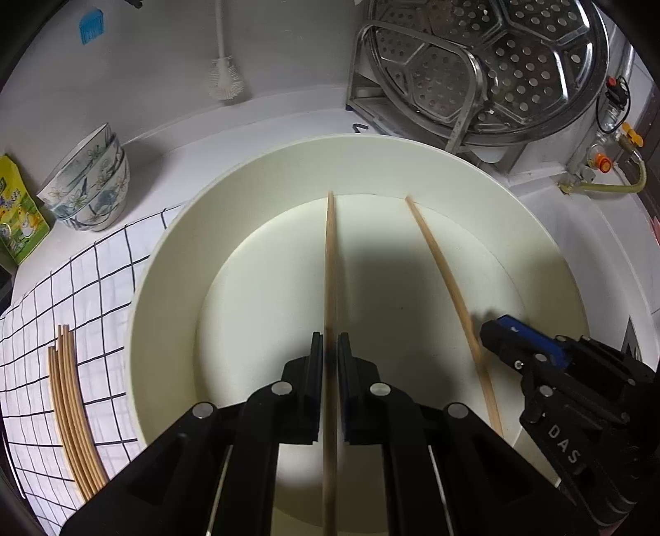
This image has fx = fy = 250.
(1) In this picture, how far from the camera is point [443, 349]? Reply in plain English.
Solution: The distance from the camera to point [443, 349] is 15.4 centimeters.
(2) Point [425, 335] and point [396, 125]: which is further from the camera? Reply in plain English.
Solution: Between point [425, 335] and point [396, 125], the one lying at greater depth is point [396, 125].
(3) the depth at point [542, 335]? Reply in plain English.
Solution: The scene depth at point [542, 335] is 10.8 centimeters.
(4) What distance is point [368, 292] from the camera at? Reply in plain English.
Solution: Point [368, 292] lies at roughly 16.9 centimeters from the camera.
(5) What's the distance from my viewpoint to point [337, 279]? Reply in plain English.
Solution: In camera coordinates, point [337, 279] has a depth of 17.2 centimeters.
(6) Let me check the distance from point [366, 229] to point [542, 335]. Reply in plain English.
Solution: The distance separating point [366, 229] and point [542, 335] is roughly 14.9 centimeters.
